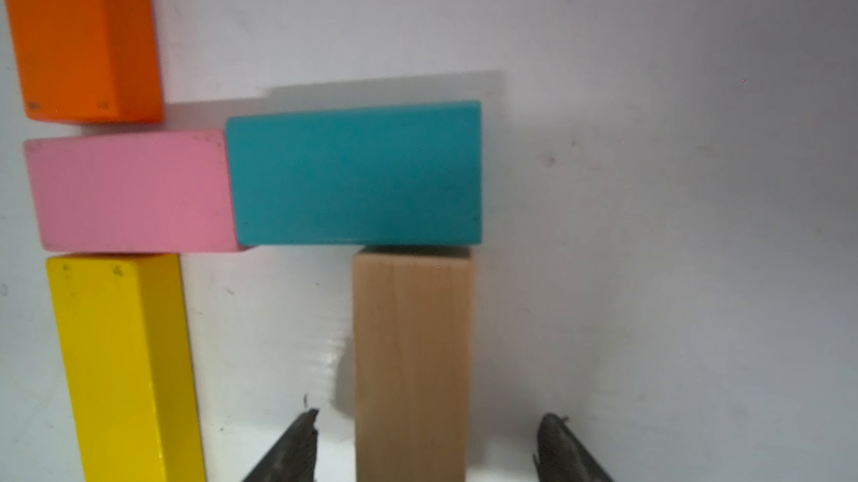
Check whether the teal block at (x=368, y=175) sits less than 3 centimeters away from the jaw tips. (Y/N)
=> N
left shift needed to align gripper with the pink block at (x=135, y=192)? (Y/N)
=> Y
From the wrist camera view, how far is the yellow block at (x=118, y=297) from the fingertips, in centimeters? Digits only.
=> 9.5
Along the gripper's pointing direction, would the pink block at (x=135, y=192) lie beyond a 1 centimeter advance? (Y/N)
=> Y
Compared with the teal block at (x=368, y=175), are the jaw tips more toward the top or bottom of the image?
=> bottom
